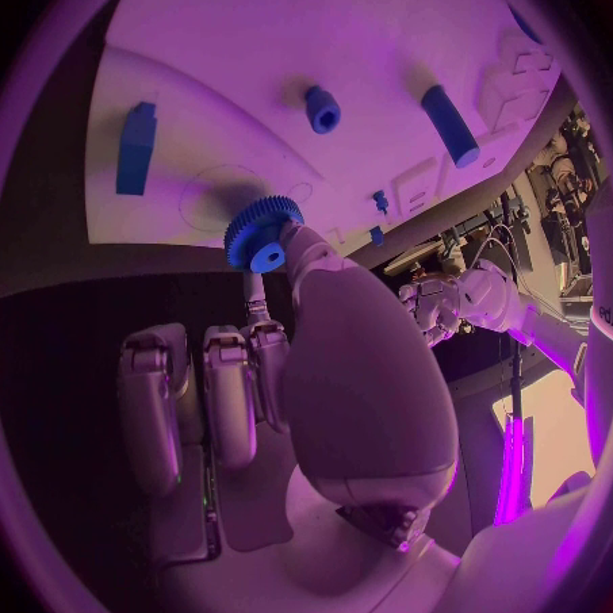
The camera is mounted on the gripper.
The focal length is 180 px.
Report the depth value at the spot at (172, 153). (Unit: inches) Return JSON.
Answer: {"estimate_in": 2.6}
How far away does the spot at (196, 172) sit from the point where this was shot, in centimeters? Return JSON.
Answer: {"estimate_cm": 8.4}
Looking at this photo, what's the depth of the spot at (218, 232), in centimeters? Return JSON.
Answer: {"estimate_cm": 14.6}
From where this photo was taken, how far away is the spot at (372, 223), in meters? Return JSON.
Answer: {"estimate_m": 0.268}
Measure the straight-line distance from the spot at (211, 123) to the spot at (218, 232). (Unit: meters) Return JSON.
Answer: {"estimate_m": 0.090}
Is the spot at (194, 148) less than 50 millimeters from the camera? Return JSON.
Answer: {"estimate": false}
